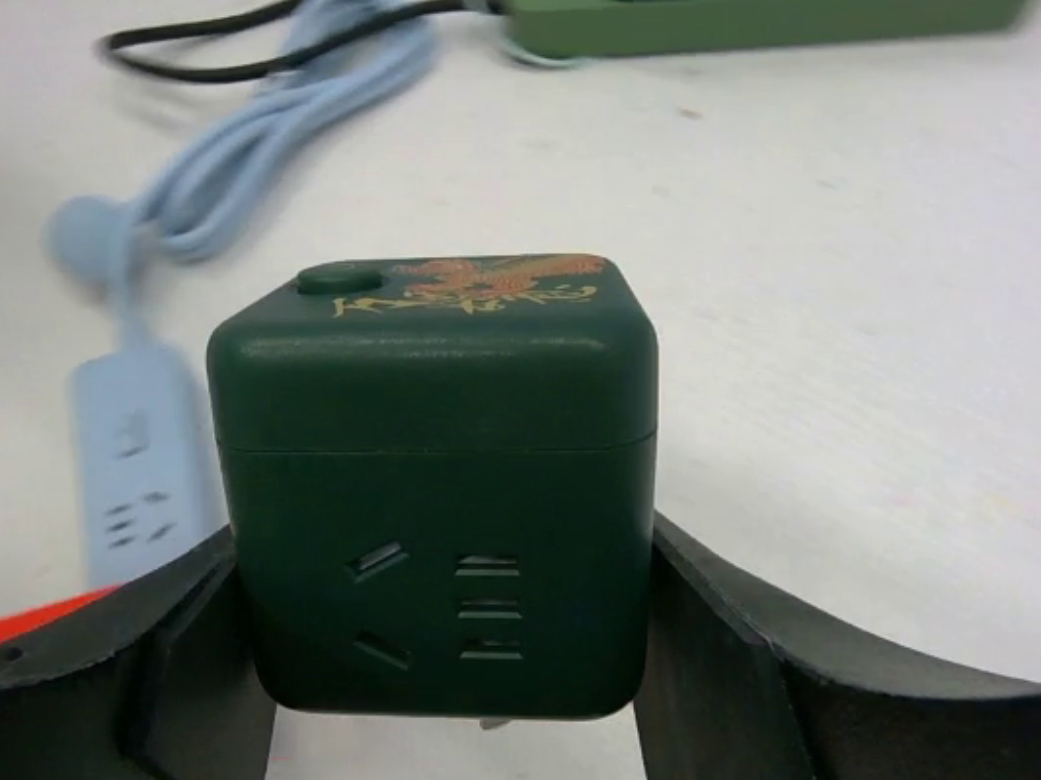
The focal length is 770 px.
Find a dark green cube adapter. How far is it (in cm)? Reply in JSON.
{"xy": [435, 424], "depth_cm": 9.0}
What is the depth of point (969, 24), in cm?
36.0
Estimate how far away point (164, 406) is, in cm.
29.7
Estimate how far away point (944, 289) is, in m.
0.318
